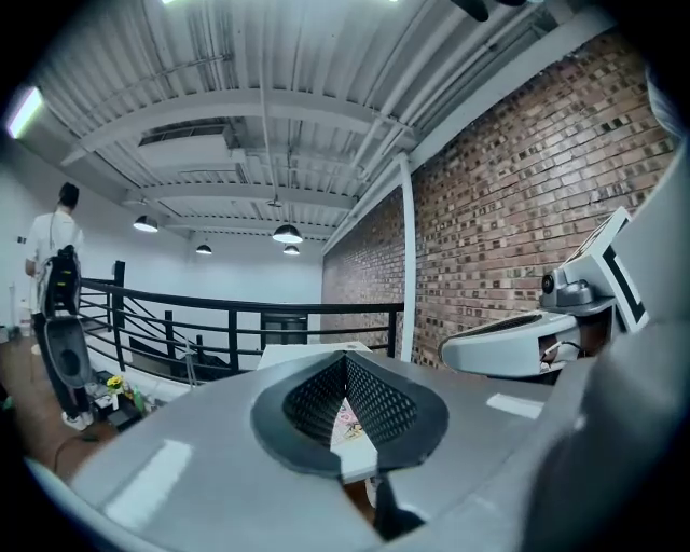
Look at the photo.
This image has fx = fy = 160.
What distance separates point <289, 340> from the camera? A rough figure will do. I'd say 6.3 meters.
The spot located at <347, 424> or point <210, 294>, which one's closer? That's the spot located at <347, 424>.
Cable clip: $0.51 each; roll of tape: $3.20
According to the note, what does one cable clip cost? $0.51
How far does point <231, 343> lie from the point of view of this shot? A rough figure will do. Point <231, 343> sits about 1.1 meters away.
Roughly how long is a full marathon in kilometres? About 42 km
Guess how far point <223, 264> is from the lens. A rough figure will do. 5.1 meters.
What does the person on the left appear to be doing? The person is standing near the railing with their back to the camera, wearing or carrying some dark gear.
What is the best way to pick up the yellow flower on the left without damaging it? Gently, by the stem
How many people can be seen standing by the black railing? There is one person standing there.
